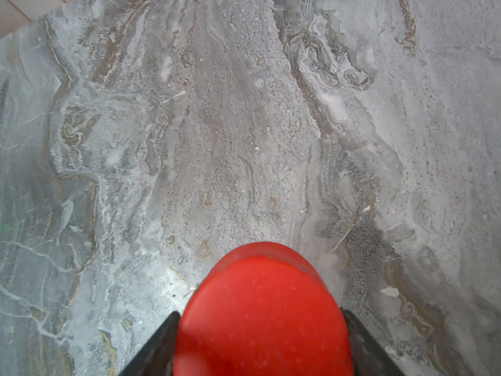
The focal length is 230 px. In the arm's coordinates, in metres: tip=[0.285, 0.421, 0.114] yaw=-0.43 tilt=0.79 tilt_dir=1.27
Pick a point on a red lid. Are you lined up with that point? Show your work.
Red lid: at (263, 345)
Where the gripper would land if it went straight down: (264, 324)
Gap right in the image ≈ 0.003 m
Gap up in the image ≈ 0.000 m
Image right, in the arm's axes = (cos(yaw), sin(yaw)) = (cos(-0.43), sin(-0.43)) = (0.909, -0.417)
Image up, in the arm's axes = (-sin(yaw), cos(yaw)) = (0.417, 0.909)
Move = gap right × image right + gap up × image up = 0.003 × (0.909, -0.417) + 0.000 × (0.417, 0.909) = (0.003, -0.001) m
New position = tip + move = (0.285, 0.421) + (0.003, -0.001) = (0.288, 0.420) m
Length of the move = √(0.003² + (-0.001)²) = 0.003 m
Lined up (within 0.02 m)? 0.003 < 0.02, so yes
